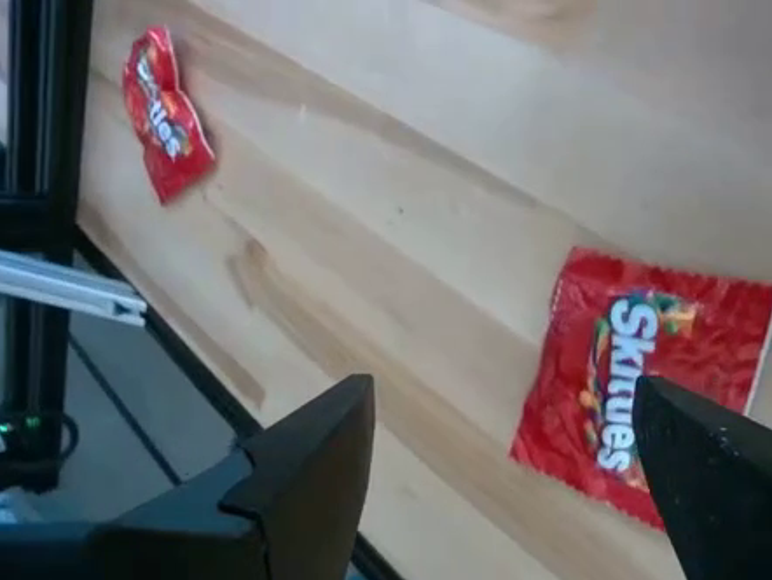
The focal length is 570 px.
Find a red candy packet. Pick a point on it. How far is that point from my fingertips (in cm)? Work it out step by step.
Where the fingertips would meet: pixel (520, 407), depth ≈ 10.9 cm
Red candy packet: pixel (179, 156), depth ≈ 30.8 cm
Ahead = object depth − fingertip depth = 30.8 − 10.9 = 19.9 cm
Right of the fingertips ≈ -16.7 cm
Down from the fingertips ≈ -10.2 cm
Straight-line distance = √(ahead² + right² + down²) = √(19.9² + (-16.7)² + (-10.2)²) = 27.9 cm
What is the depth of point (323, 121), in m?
0.250
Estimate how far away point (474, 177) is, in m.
0.208
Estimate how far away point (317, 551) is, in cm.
7.5
